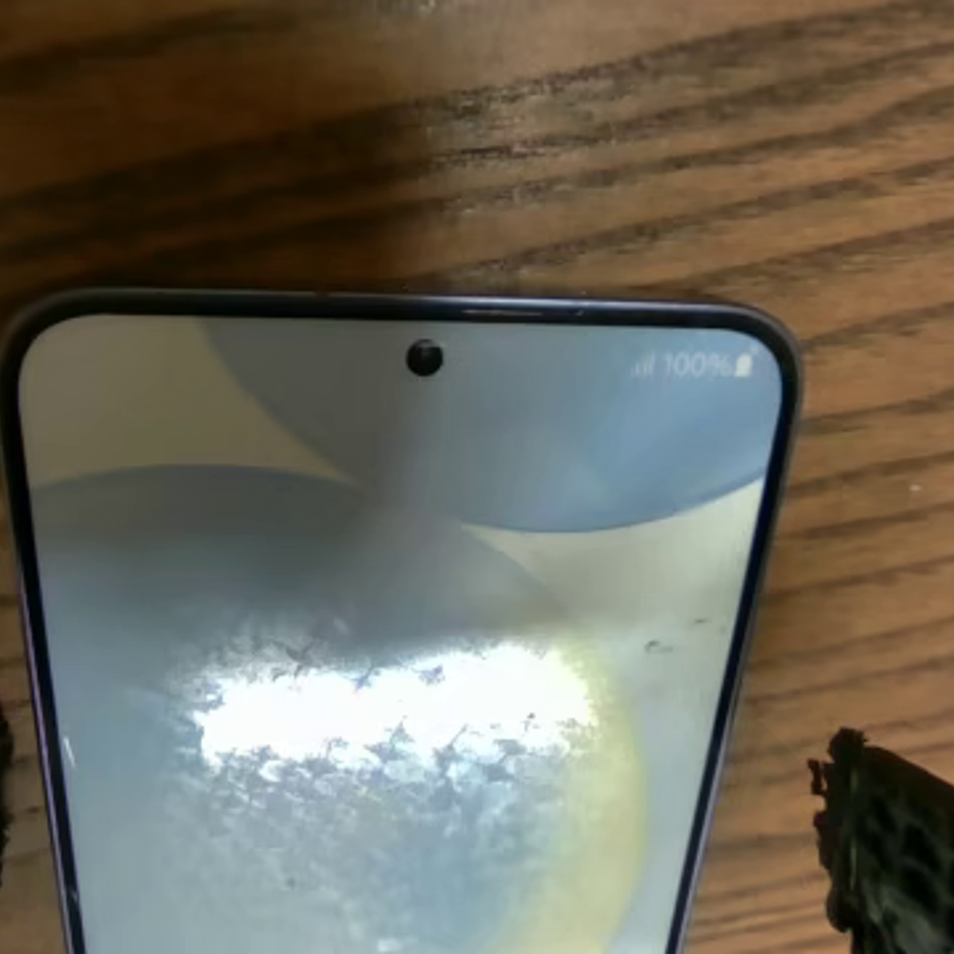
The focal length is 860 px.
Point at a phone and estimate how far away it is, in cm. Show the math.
Pixel: (393, 512)
Endpoints: (27, 622), (751, 622)
Apparent size = 751 − 27 = 724 px
Physical size ≈ 8.2 cm
Depth = focal length × physical size ÷ apparent size = 860 × 8.2 ÷ 724 = 9.7 cm
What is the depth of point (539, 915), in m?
0.116
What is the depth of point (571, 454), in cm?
9.3
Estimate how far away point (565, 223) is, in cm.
8.4
